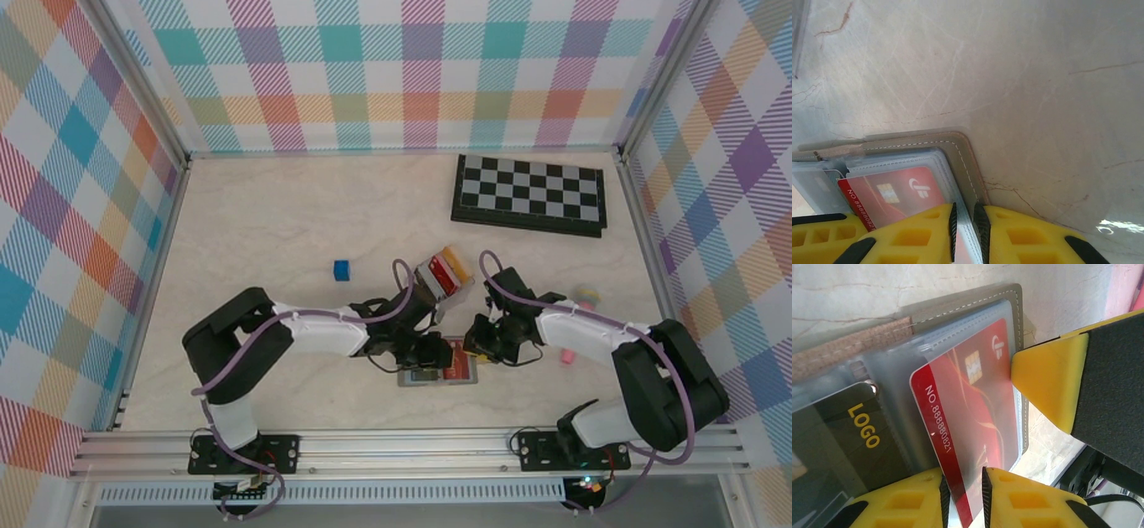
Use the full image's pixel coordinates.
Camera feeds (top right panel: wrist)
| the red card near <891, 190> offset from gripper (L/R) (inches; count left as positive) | 1.5 |
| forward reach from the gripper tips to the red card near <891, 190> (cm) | 1.3 |
